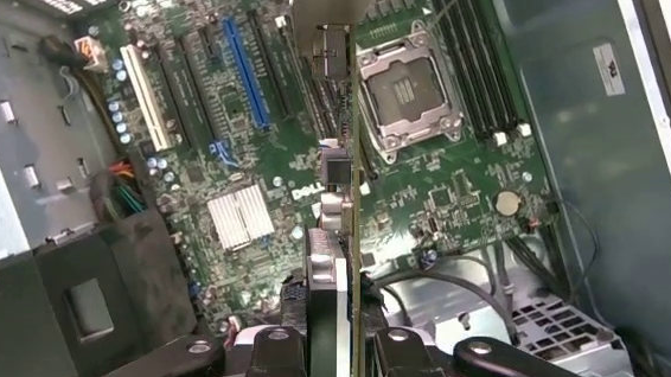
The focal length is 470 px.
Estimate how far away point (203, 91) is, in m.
0.38
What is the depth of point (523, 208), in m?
0.38
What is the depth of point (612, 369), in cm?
30.7
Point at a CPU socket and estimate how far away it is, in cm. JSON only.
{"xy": [409, 107], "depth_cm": 37.7}
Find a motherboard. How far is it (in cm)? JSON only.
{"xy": [222, 113], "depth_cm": 37.9}
